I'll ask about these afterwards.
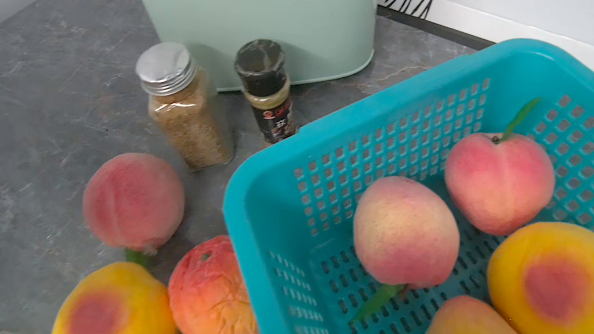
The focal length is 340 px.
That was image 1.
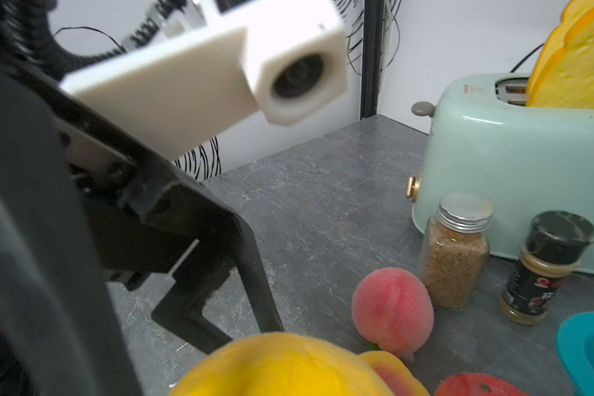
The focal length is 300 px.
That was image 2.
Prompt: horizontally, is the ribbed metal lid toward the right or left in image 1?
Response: left

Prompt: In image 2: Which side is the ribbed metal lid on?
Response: right

